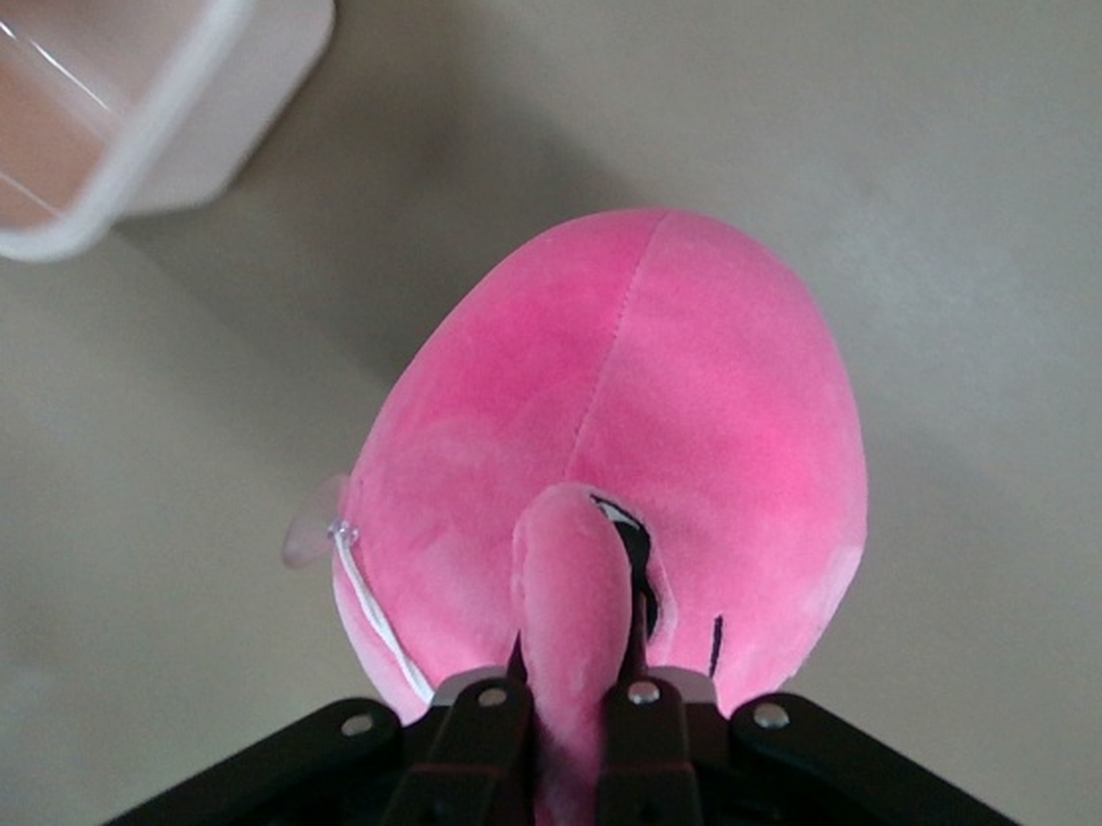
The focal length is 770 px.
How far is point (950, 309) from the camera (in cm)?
48.0
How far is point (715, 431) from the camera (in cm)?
19.2
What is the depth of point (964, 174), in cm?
46.3
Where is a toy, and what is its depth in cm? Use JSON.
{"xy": [629, 412], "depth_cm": 18.5}
